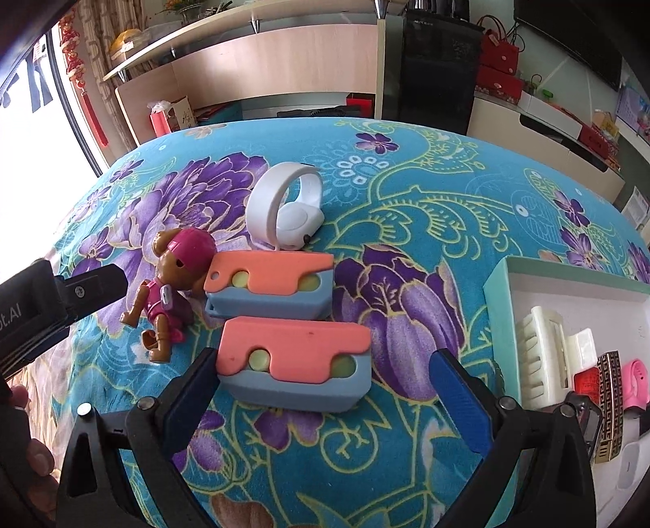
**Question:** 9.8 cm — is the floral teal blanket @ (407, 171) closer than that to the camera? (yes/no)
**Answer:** no

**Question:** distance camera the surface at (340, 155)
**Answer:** 22.1 cm

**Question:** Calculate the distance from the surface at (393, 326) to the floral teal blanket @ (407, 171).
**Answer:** 14.3 cm

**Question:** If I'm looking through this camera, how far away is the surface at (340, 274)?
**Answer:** 14.9 cm

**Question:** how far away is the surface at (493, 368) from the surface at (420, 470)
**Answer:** 6.7 cm

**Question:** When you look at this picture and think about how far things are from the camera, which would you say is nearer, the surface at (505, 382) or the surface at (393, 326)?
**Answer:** the surface at (505, 382)

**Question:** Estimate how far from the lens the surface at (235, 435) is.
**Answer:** 9.3 cm

